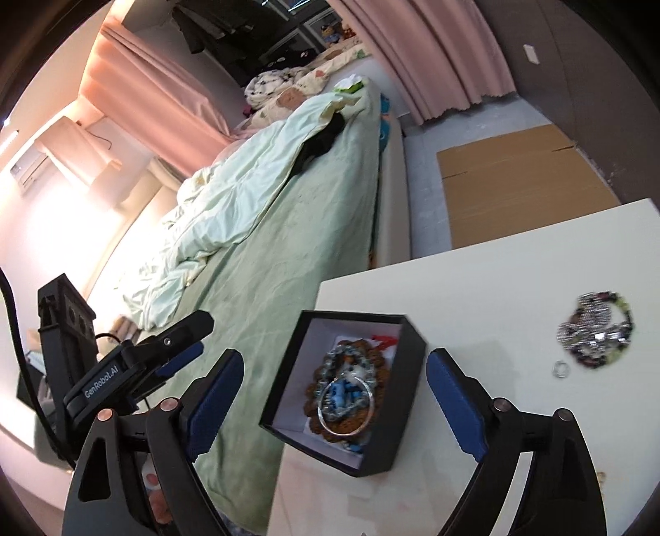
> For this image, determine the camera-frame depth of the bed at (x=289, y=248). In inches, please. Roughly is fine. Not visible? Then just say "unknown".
18 inches
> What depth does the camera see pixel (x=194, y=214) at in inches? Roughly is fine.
41 inches
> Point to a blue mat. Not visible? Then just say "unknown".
unknown
